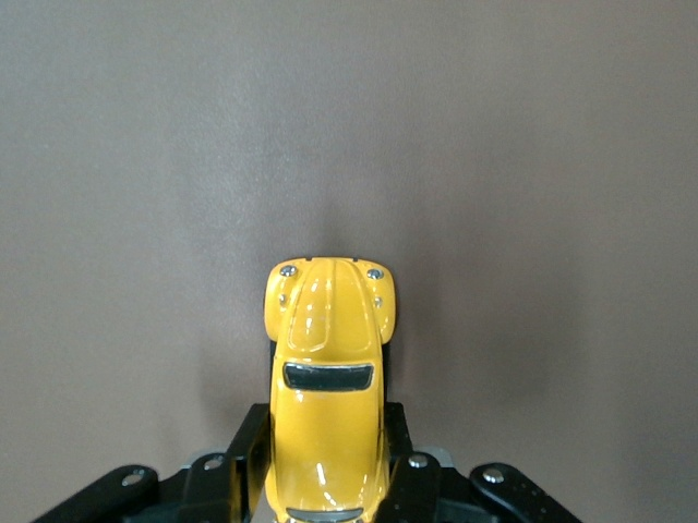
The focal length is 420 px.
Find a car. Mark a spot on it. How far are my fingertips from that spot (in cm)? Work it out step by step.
Where the fingertips would meet: at (325, 425), depth ~ 16.4 cm
Car: at (327, 376), depth ~ 13.8 cm
Forward = object depth - fingertip depth = 13.8 - 16.4 = -2.6 cm
Right of the fingertips ~ 0.2 cm
Down from the fingertips ~ -2.6 cm
Total distance = sqrt(forward**2 + right**2 + down**2) = sqrt((-2.6)**2 + 0.2**2 + (-2.6)**2) = 3.7 cm
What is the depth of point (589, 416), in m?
0.174
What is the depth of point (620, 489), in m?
0.177
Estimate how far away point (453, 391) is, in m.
0.173
